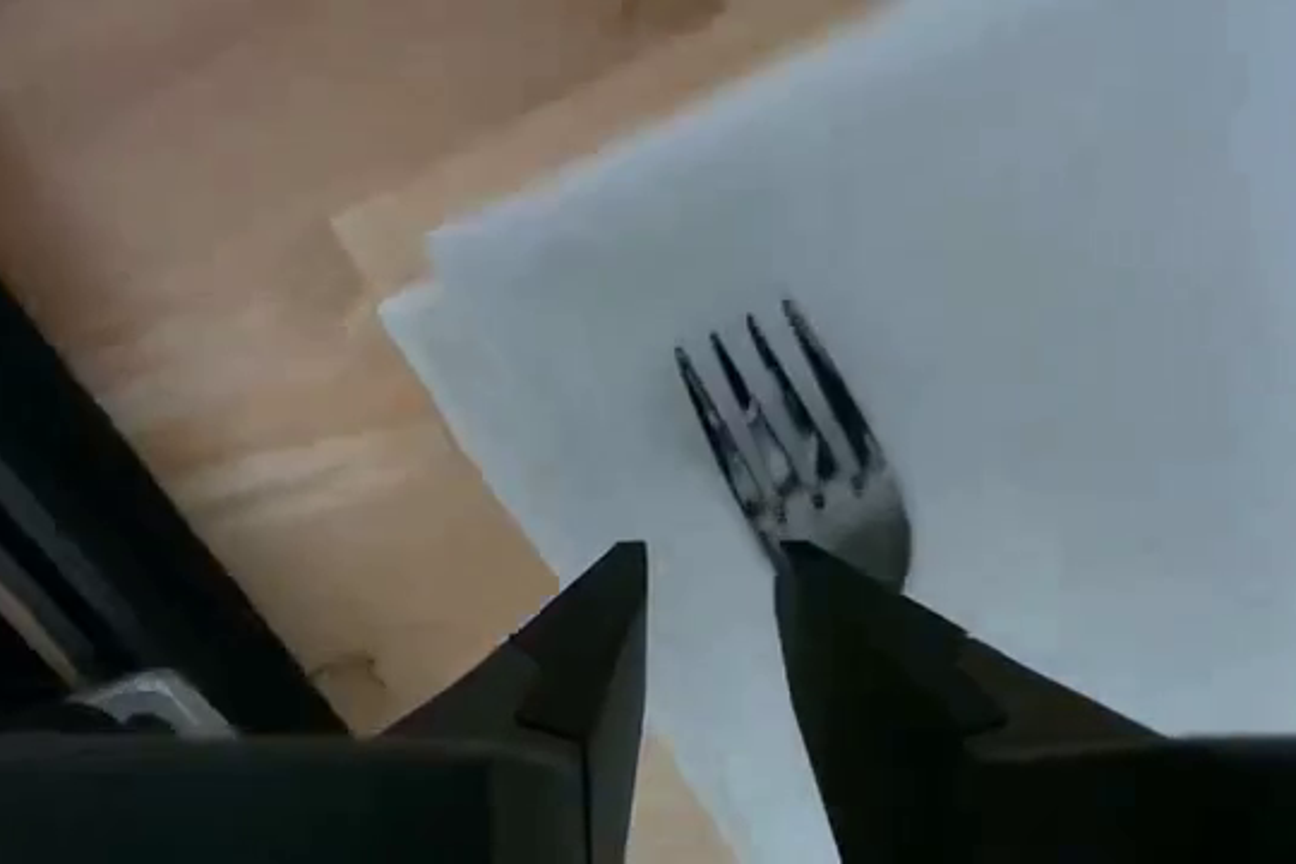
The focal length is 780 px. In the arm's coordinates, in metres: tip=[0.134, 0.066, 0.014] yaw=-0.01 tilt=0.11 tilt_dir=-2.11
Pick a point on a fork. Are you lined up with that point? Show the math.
Fork: at (805, 445)
Where the gripper would land: (710, 487)
Error right in the image ≈ 0.016 m
Error up in the image ≈ 0.008 m
Image right, in the arm's axes = (cos(yaw), sin(yaw)) = (cos(-0.01), sin(-0.01)) = (1.000, -0.010)
Image up, in the arm's axes = (-sin(yaw), cos(yaw)) = (0.010, 1.000)
Move = error right * image right + error up * image up = 0.016 * (1.000, -0.010) + 0.008 * (0.010, 1.000) = (0.016, 0.008) m
Target = tip + move = (0.134, 0.066) + (0.016, 0.008) = (0.150, 0.074) m
Distance to move = sqrt(0.016^2 + 0.008^2) = 0.018 m
Lined up (within 0.02 m)? 0.018 < 0.02, so yes
